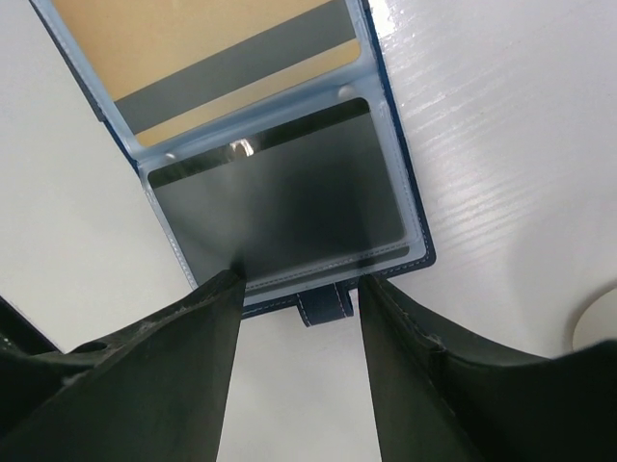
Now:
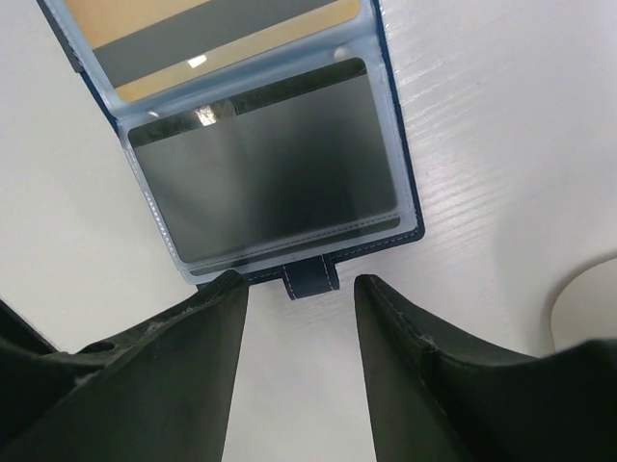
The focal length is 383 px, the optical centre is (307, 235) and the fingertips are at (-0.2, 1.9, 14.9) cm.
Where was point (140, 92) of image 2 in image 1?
[157, 137]
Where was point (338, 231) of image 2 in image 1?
[349, 260]
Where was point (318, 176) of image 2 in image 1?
[327, 210]
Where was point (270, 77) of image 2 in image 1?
[277, 119]
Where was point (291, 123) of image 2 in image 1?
[299, 161]
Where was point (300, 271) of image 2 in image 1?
[314, 299]
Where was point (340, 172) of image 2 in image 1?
[348, 206]
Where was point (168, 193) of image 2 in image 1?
[187, 230]
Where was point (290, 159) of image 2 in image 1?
[299, 194]
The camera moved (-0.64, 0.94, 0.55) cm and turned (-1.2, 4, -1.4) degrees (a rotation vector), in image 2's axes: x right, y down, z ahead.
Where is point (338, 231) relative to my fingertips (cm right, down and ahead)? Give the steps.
In image 1: (349, 260)
Lens distortion: small
With the camera's turn undone = (349, 260) rotated by (1.2, -4, 1.4) degrees = (322, 253)
Shift in y = 253 - 231 = 22 px
Pixels from centre = 253 - 235 = 18 px
Depth = (focal length * move down - pixels from centre * move ahead) / shift = (383 * 0.94 - 18 * 0.55) / 22 = (360.02 - 9.9) / 22 = 350.12 / 22 = 15.9 cm
Right of the camera = (x - centre x) * depth / focal length = (338 - 307) * 15.9 / 383 = 1.3 cm
Down from the camera = (y - centre y) * depth / focal length = (231 - 235) * 15.9 / 383 = -0.2 cm
Offset = (right, down, depth) - fingertips = (1.3, -0.2, 15.9) - (-0.2, 1.9, 14.9) = (1.5, -2.1, 1.0) cm
Would the fingertips close on that exact spot? no
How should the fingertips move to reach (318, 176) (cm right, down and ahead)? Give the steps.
In image 1: (327, 210)
Lens distortion: small
With the camera's turn undone = (327, 210) rotated by (1.2, -4, 1.4) degrees = (301, 202)
Shift in y = 202 - 176 = 26 px
Pixels from centre = 202 - 235 = -33 px
Depth = (focal length * move down - pixels from centre * move ahead) / shift = (383 * 0.94 - (-33) * 0.55) / 26 = (360.02 - (-18.15)) / 26 = 378.17 / 26 = 14.5 cm
Right of the camera = (x - centre x) * depth / focal length = (318 - 307) * 14.5 / 383 = 0.4 cm
Down from the camera = (y - centre y) * depth / focal length = (176 - 235) * 14.5 / 383 = -2.2 cm
Offset = (right, down, depth) - fingertips = (0.4, -2.2, 14.5) - (-0.2, 1.9, 14.9) = (0.6, -4.1, -0.4) cm
Would the fingertips close on that exact spot? no
